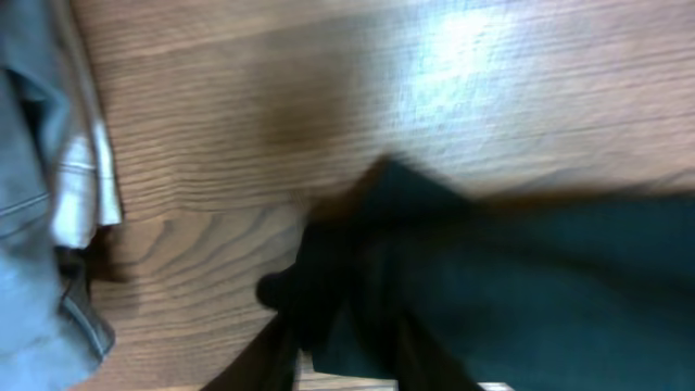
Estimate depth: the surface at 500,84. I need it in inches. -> The camera is 6.9 in from the surface at 500,84.
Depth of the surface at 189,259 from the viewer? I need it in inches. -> The surface at 189,259 sits about 8.5 in away.
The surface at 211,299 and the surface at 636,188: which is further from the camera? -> The surface at 211,299 is more distant.
